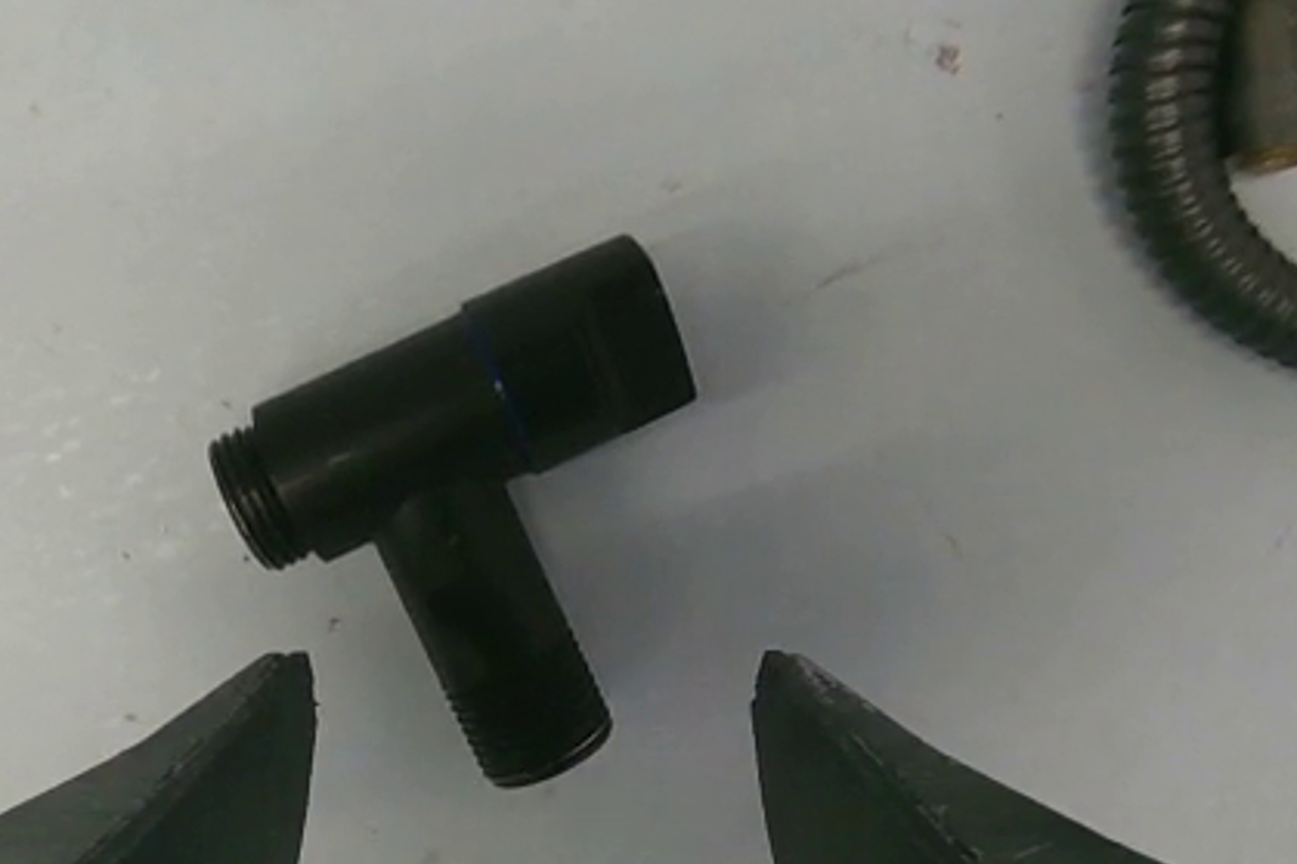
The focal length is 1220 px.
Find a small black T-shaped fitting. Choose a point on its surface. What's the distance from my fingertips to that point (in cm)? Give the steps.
Where the fingertips would meet: pixel (530, 679), depth ≈ 14.9 cm
Small black T-shaped fitting: pixel (397, 447), depth ≈ 15.7 cm
Ahead = object depth - fingertip depth = 15.7 - 14.9 = 0.8 cm
Right of the fingertips ≈ -1.7 cm
Down from the fingertips ≈ -2.9 cm
Total distance = √(ahead² + right² + down²) = √(0.8² + (-1.7)² + (-2.9)²) = 3.5 cm
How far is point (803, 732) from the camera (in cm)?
12.1
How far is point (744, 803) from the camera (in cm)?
18.7
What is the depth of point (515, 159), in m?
0.176
